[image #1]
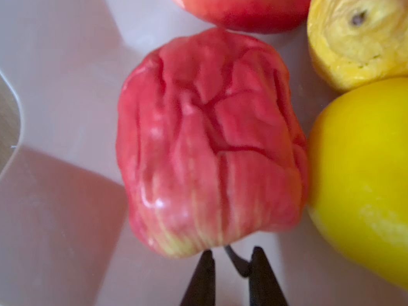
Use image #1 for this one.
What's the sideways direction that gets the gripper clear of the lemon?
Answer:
left
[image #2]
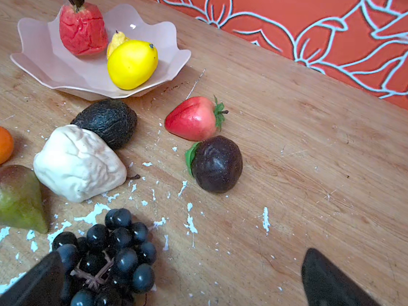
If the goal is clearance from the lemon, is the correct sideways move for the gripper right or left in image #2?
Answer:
right
